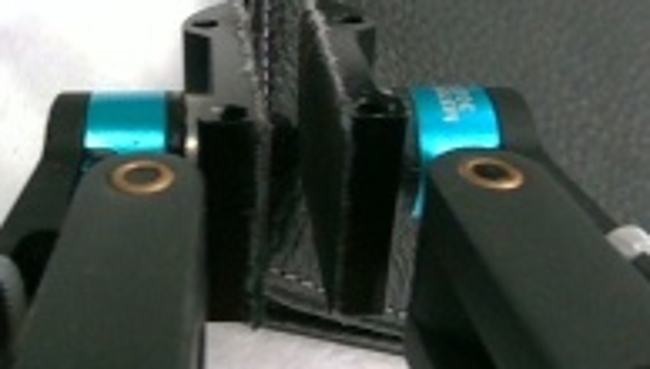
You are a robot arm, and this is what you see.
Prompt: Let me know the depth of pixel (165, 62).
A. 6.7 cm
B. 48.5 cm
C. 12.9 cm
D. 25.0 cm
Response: C.

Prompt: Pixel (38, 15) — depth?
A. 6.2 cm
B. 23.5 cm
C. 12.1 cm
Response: C.

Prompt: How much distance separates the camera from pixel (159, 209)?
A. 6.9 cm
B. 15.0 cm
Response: A.

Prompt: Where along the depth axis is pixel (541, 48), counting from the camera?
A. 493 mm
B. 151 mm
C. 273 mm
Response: B.

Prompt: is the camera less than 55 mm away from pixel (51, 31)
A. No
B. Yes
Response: A.

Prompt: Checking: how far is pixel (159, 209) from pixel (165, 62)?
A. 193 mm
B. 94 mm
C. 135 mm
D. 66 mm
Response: D.

